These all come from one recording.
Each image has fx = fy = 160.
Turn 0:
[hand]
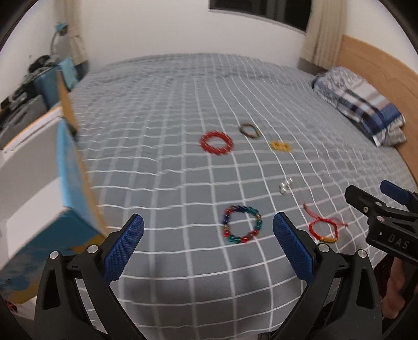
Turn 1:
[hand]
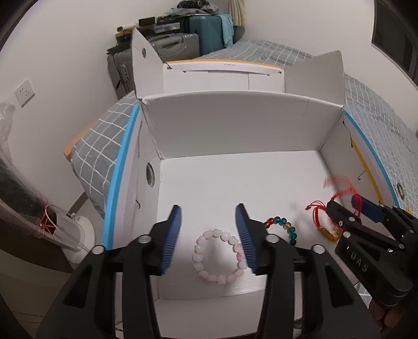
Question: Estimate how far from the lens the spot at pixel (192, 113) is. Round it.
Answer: 20 centimetres

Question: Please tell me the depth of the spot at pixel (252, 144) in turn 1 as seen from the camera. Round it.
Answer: 26 centimetres

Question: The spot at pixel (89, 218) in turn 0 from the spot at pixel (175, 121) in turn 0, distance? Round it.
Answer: 33 centimetres

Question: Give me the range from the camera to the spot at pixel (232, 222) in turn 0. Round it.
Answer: 23 centimetres

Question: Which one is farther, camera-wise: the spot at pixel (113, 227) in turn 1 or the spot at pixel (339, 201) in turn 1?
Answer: The spot at pixel (339, 201) in turn 1

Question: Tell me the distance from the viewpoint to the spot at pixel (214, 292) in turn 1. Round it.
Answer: 16 centimetres

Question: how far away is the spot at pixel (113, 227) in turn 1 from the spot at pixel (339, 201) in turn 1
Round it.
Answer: 34 centimetres

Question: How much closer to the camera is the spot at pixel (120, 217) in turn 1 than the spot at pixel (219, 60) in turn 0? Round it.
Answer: 74 centimetres

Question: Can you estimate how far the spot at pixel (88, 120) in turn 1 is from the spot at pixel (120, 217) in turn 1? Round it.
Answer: 84 centimetres

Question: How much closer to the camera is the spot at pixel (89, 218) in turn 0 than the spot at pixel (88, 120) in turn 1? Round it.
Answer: 51 centimetres

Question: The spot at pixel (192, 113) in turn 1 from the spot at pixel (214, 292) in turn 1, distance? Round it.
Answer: 24 centimetres

